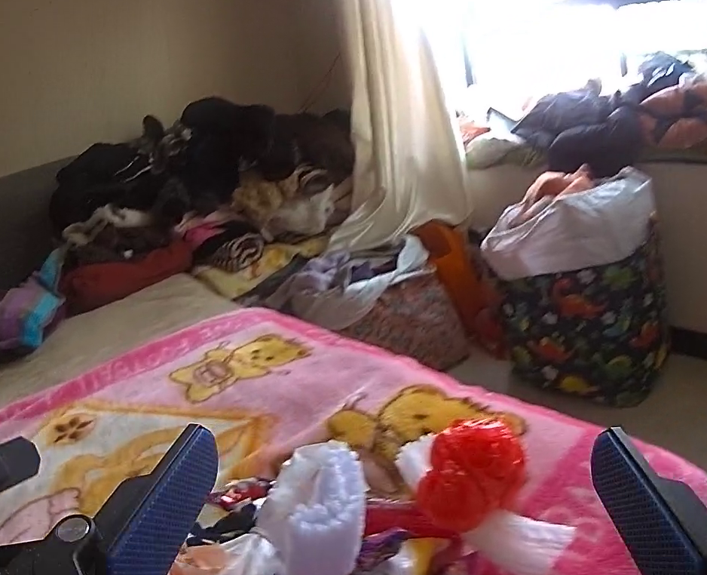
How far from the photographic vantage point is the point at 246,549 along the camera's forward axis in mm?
247

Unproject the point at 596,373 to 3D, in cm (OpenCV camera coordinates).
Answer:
(66.0, 23.5, 112.4)

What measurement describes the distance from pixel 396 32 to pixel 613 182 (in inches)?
42.73

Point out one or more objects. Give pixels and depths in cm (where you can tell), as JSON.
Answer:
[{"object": "dinosaur-print basket", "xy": [589, 322], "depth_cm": 108.1}, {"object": "red foam net", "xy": [472, 473]}]

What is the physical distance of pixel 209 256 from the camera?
1759 millimetres

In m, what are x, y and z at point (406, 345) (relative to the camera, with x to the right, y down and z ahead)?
(0.172, 0.187, 1.491)

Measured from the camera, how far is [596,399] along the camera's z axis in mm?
1157

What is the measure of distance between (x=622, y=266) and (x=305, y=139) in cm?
139.7

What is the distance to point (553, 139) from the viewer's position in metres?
1.472

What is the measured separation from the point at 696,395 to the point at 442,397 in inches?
42.89

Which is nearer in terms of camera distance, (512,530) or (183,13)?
(512,530)

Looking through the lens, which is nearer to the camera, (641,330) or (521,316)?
(641,330)

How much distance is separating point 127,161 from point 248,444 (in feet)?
5.599

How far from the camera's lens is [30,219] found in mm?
1781

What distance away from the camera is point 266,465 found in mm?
416

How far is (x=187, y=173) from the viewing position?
1.717m

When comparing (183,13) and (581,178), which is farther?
(183,13)

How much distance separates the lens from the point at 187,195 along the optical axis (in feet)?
5.581
